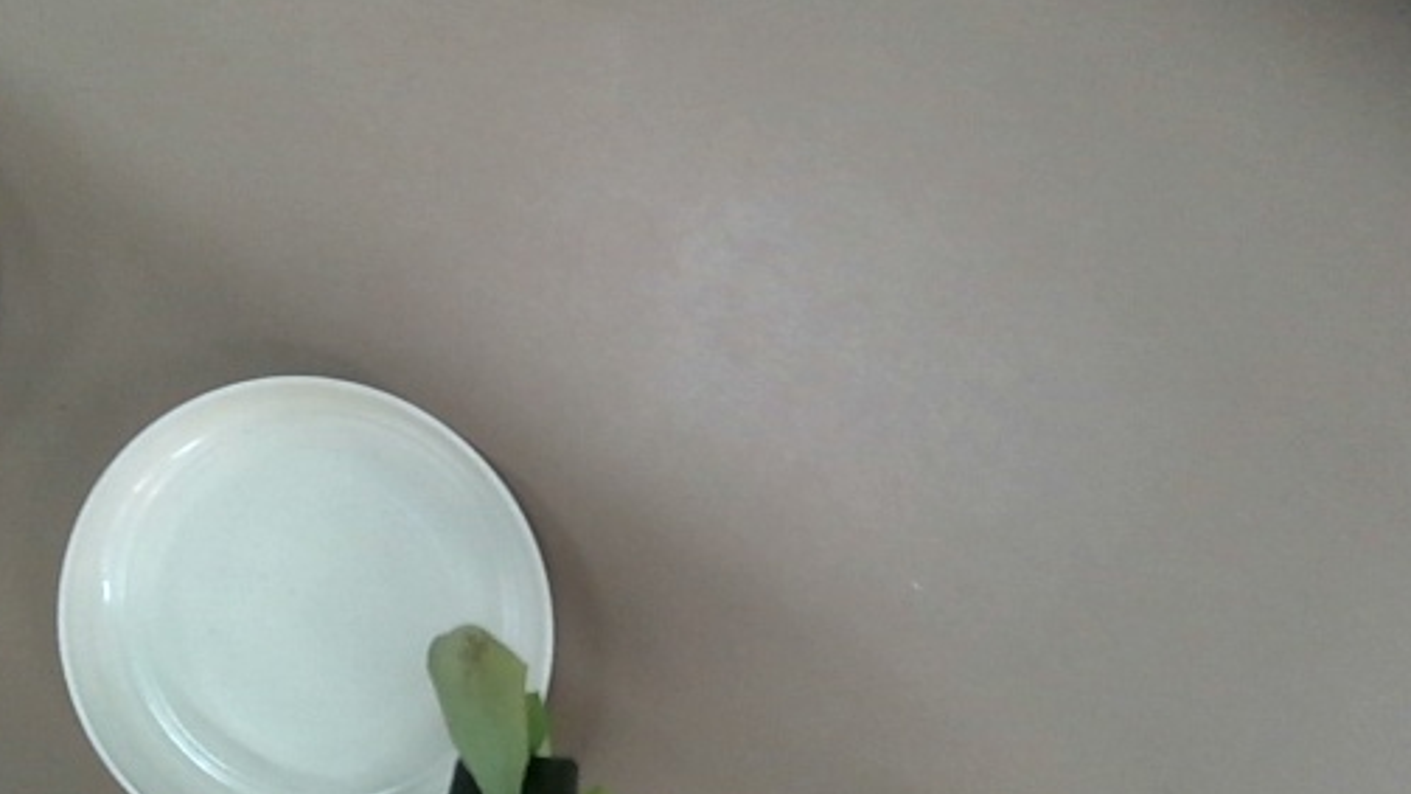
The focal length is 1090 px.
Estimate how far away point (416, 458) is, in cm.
43.3
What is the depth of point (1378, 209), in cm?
41.6
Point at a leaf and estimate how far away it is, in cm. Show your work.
Location: (478, 671)
Edges: (452, 741), (529, 716)
Apparent size = sqrt((529 - 452)^2 + (741 - 716)^2) = 81 px
Physical size: about 1.2 cm
Depth = focal length * physical size / apparent size = 1090 * 1.2 / 81 = 16.1 cm
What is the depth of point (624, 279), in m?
0.434
